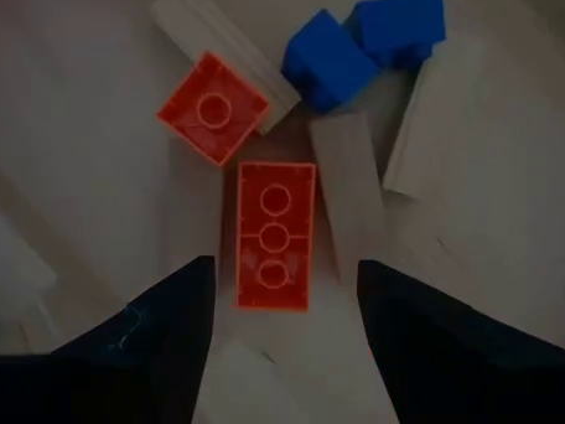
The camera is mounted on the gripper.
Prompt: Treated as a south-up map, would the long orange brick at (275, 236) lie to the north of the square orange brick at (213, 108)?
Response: yes

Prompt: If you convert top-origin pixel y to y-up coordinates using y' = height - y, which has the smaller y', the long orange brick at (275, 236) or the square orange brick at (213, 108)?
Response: the long orange brick

